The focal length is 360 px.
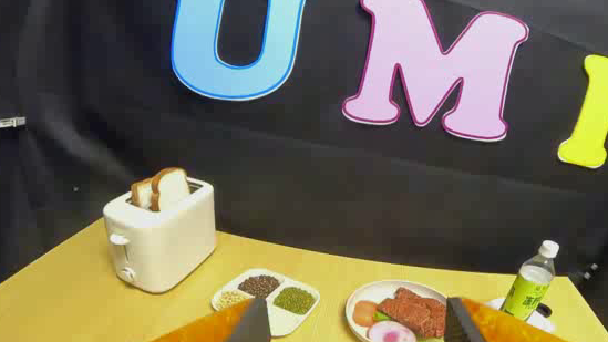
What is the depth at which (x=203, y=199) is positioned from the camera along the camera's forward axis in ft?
2.240

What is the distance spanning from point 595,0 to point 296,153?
0.762 meters

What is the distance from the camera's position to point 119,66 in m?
0.714

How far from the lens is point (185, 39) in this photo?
0.667 m

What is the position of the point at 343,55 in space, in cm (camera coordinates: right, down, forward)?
(6.9, -24.5, 63.9)

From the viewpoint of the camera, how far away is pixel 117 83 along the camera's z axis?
73.0 centimetres

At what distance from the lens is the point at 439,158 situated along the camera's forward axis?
687 millimetres

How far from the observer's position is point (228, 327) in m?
0.124

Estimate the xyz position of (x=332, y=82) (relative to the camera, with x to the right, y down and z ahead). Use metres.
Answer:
(0.051, -0.190, 0.661)

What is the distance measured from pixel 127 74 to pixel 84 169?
1.125 ft

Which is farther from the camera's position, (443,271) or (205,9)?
(443,271)

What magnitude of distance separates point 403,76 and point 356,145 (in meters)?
0.179

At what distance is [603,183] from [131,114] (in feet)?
3.670

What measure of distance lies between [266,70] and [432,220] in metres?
0.497

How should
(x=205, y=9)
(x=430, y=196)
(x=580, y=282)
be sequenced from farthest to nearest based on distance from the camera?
(x=580, y=282) → (x=430, y=196) → (x=205, y=9)

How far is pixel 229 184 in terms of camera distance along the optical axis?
2.550ft

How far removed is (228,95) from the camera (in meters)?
0.700

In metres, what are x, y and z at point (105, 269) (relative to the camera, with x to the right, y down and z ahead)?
(-0.411, 0.226, 0.635)

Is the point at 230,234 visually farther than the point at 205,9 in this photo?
Yes

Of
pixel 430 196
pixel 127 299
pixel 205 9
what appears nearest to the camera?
pixel 127 299

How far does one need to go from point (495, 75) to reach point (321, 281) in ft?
1.898

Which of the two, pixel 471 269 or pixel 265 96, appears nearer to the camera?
pixel 265 96

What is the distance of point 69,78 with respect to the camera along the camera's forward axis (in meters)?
0.756
